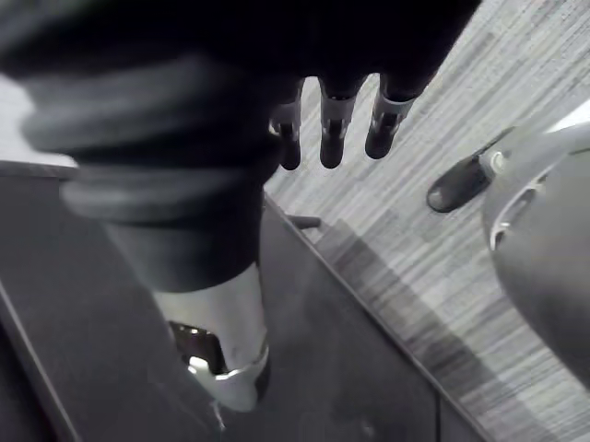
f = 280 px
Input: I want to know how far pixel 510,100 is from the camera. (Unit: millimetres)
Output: ~493 mm
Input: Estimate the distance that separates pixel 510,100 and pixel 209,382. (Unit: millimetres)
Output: ~646 mm
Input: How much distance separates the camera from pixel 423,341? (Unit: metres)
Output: ~0.582 m
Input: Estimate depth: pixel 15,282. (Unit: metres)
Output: ~0.131 m
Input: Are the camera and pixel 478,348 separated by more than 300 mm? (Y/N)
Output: Y
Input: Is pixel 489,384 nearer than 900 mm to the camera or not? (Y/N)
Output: Y
